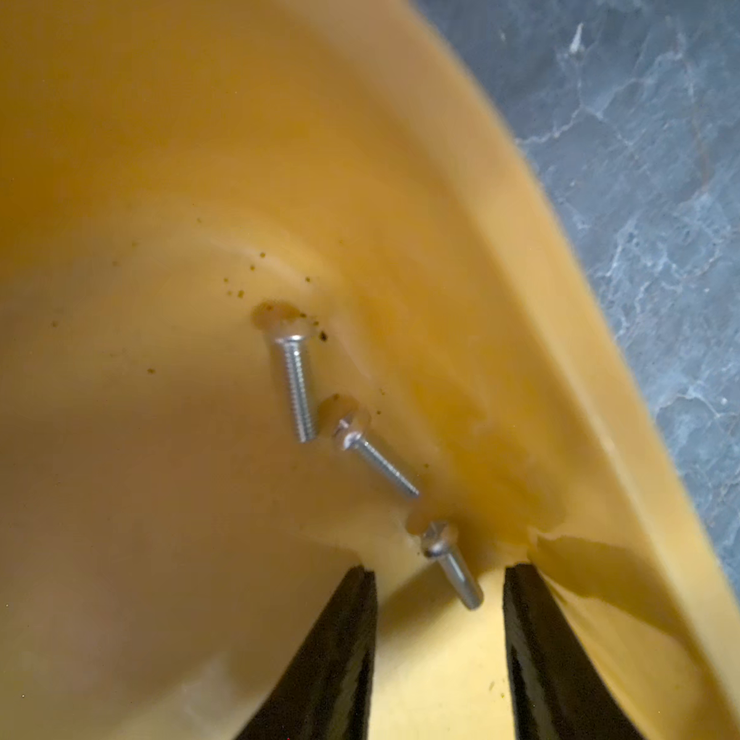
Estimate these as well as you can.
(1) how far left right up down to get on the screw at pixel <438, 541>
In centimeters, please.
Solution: 0.2 cm right, 0.7 cm up
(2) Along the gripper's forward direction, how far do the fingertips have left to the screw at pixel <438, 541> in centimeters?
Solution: Approx. 0.8 cm
